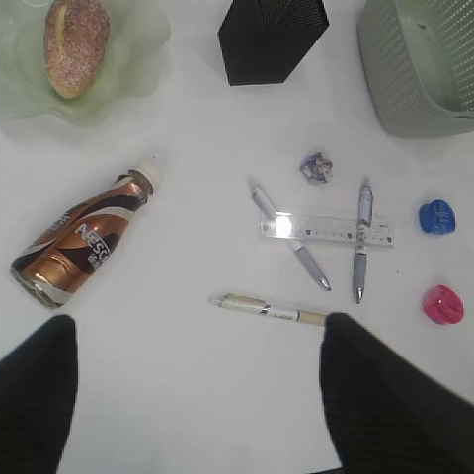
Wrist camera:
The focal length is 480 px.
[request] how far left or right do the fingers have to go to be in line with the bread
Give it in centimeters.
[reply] 11 centimeters left
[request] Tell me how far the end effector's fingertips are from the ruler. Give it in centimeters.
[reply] 43 centimeters
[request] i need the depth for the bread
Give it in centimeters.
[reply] 47 centimeters
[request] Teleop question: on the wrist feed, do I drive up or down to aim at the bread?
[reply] Up
